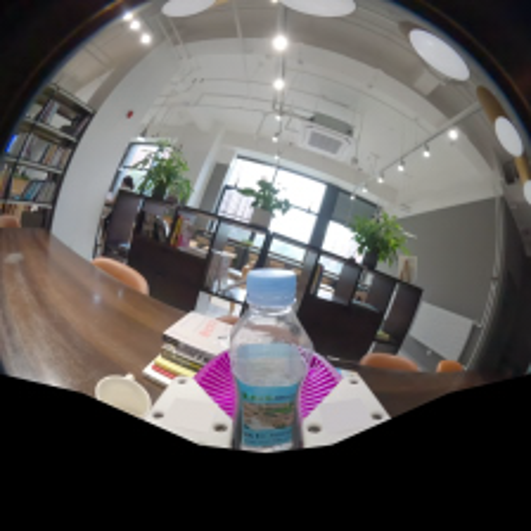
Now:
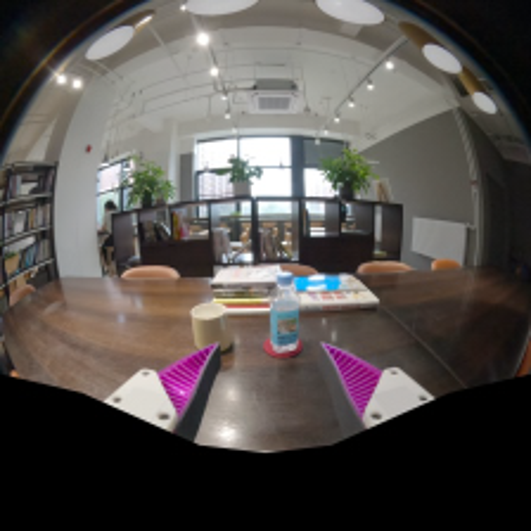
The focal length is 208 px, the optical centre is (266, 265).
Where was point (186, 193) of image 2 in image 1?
[207, 203]
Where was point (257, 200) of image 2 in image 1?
[272, 236]
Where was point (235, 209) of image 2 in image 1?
[249, 237]
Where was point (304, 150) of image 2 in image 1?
[336, 202]
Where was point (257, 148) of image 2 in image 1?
[291, 183]
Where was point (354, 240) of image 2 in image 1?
[362, 315]
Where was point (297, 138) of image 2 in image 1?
[334, 188]
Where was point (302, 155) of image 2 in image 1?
[332, 206]
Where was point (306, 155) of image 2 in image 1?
[336, 208]
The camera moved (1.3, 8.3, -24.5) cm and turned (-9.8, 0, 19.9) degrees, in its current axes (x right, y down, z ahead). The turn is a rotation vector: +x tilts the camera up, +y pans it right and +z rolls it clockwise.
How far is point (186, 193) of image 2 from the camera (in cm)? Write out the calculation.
Same point in image 1: (207, 203)
Lens distortion: too large to triangulate
Depth: about 595.8 cm
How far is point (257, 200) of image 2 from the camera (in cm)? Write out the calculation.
Same point in image 1: (272, 236)
Lens distortion: small
With the camera's turn undone = (272, 236) rotated by (9.8, 0, -19.9) degrees = (255, 199)
Disparity in x = 255 - 257 = -2 px, too small to triangulate
Depth: about 165.9 cm
